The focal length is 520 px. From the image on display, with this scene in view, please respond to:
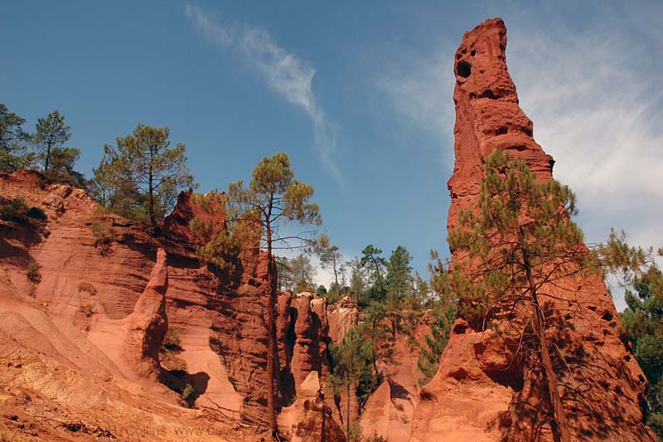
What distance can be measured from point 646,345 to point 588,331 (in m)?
22.5

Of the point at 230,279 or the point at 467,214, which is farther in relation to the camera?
the point at 230,279

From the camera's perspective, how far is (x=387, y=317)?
2007 inches

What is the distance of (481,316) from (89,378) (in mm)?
12660

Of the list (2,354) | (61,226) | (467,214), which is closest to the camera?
(2,354)

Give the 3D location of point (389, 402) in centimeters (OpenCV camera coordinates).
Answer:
(467, 1451, 4175)

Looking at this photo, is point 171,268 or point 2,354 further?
point 171,268

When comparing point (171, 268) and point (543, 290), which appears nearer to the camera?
point (543, 290)

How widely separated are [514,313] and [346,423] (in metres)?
26.2

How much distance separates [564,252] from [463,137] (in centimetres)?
1042

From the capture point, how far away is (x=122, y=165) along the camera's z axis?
3362 centimetres

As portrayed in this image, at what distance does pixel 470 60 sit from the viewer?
26.2 metres

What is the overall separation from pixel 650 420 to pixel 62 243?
117 feet

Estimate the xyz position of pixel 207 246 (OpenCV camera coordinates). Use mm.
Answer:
(-5238, 1086, 22078)

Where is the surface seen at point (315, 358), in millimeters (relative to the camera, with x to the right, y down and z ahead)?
(-1317, 11211, 42562)

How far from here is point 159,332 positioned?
73.8 feet

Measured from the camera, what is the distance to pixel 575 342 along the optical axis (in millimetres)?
16922

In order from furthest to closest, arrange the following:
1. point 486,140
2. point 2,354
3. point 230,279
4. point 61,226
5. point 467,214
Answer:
point 230,279, point 61,226, point 486,140, point 467,214, point 2,354

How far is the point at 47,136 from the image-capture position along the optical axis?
42.4 metres

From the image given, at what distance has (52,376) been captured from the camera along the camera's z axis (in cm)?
1480

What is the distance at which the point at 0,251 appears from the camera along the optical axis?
80.1 ft

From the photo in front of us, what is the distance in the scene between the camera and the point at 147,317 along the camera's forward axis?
21.9 metres

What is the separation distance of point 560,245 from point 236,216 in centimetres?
1279
